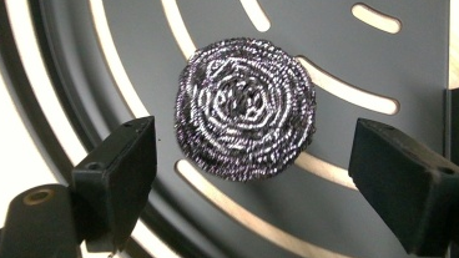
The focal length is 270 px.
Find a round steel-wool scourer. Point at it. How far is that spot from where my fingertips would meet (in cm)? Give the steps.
Where the fingertips would meet: pixel (247, 132), depth: about 11.2 cm
Round steel-wool scourer: pixel (246, 109), depth: about 10.1 cm
Ahead = object depth - fingertip depth = 10.1 - 11.2 = -1.1 cm
Right of the fingertips: about -0.1 cm
Down from the fingertips: about -1.0 cm
Straight-line distance = sqrt(ahead^2 + right^2 + down^2) = sqrt((-1.1)^2 + (-0.1)^2 + (-1.0)^2) = 1.5 cm
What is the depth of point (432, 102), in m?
0.130
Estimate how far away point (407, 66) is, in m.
0.132
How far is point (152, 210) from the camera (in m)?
0.142
